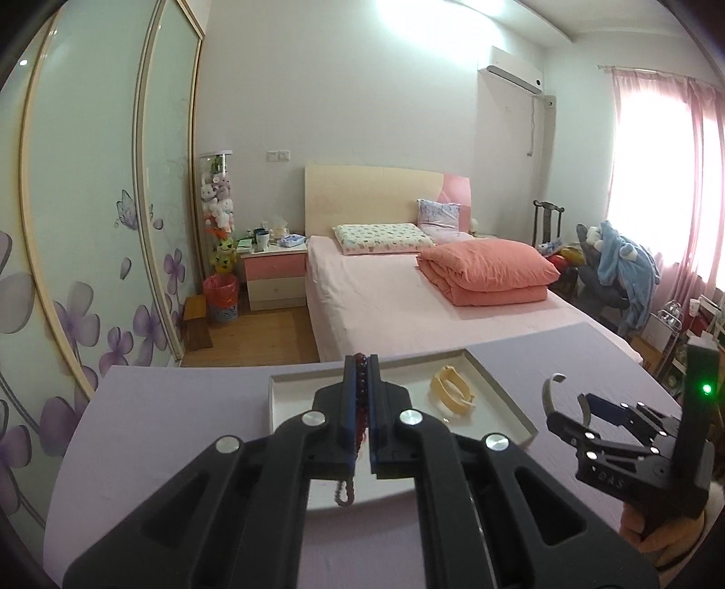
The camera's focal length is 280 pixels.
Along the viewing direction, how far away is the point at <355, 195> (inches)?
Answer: ~82 inches
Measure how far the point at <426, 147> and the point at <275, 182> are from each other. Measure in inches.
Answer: ~51 inches
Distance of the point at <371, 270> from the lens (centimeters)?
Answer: ~161 centimeters
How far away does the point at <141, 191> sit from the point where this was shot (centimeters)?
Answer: ~96 centimeters
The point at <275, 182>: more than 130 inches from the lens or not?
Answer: No
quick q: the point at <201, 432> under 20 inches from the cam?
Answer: Yes
